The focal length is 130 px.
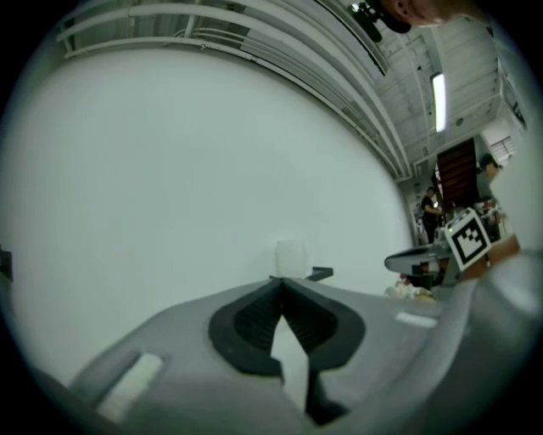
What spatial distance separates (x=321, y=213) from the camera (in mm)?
574

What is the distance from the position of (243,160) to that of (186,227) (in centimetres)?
28.3

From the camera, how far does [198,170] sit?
325 mm

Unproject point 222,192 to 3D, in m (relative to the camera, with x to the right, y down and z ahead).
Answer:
(-0.151, -0.069, 0.352)

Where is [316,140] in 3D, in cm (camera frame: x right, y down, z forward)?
(27.8, -50.3, 75.5)

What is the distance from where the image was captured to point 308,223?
0.510m

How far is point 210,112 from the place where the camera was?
39.1cm

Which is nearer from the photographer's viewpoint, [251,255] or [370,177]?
[251,255]

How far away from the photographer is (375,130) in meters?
1.428

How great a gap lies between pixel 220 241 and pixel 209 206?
0.101 m

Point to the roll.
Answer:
(292,257)

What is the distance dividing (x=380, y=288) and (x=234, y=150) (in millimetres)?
1408

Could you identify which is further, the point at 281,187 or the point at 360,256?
the point at 360,256

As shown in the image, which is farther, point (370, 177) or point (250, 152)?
point (370, 177)

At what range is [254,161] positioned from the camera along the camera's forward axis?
1.436 ft

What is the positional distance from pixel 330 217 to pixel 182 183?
614mm

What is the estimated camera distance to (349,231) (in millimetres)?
671

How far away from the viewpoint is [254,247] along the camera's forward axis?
36.5 centimetres
